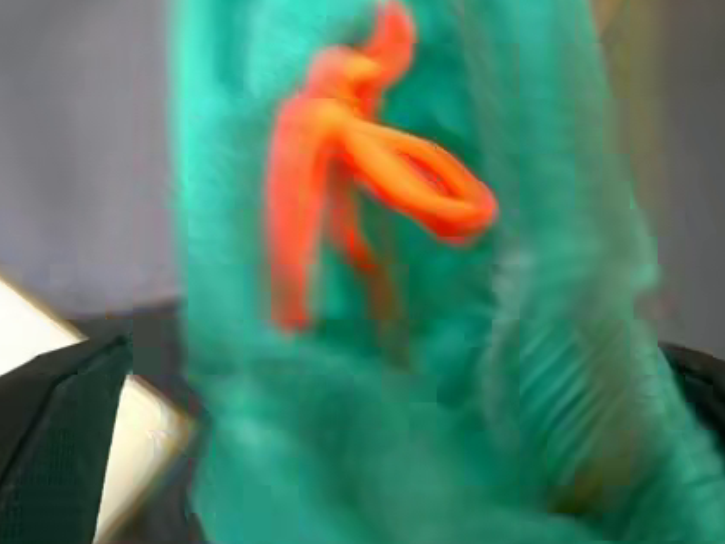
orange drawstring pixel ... (353, 171)
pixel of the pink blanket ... pink blanket not found
